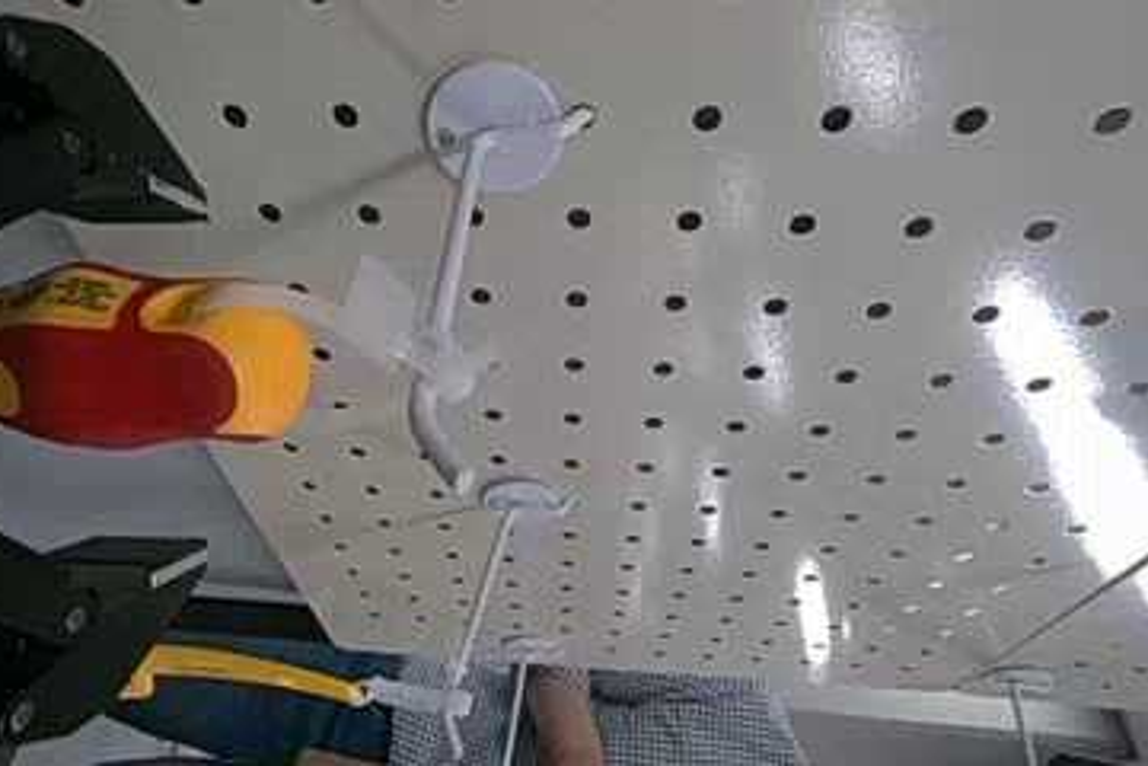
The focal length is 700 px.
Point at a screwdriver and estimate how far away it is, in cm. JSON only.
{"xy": [81, 355], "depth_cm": 10.6}
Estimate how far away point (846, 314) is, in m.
0.200
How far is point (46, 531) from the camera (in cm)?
46.0
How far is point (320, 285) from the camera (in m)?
0.214
